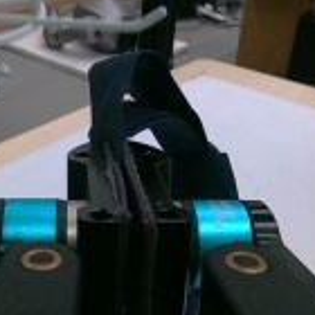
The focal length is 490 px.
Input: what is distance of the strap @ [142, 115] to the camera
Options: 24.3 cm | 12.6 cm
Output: 12.6 cm
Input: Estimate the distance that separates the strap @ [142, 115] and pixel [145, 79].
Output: 0.9 cm
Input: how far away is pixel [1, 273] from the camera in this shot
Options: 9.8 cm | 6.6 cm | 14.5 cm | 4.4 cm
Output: 6.6 cm
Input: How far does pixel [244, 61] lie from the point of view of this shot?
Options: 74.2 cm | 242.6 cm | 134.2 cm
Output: 242.6 cm
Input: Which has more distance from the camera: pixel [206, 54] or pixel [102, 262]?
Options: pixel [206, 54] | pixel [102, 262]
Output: pixel [206, 54]
